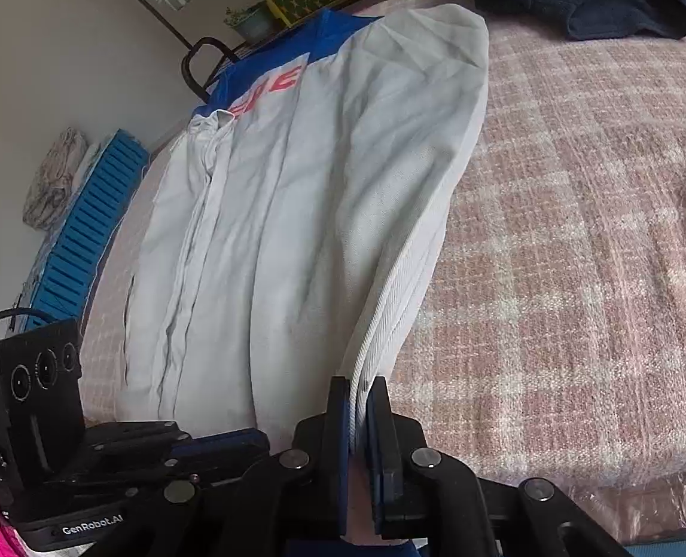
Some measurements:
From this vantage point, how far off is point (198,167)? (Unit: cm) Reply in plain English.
Depth: 44.6 centimetres.
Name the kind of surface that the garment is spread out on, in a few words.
A pink and cream plaid cloth
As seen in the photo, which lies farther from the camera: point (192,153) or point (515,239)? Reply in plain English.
Farther: point (192,153)
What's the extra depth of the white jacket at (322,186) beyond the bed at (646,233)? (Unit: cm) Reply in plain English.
Estimated 14.8 centimetres.
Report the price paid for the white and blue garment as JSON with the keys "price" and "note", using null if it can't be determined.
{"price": null, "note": "The price can't be told from the photo."}
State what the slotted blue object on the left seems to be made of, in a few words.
Plastic, it seems
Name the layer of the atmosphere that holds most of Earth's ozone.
The stratosphere
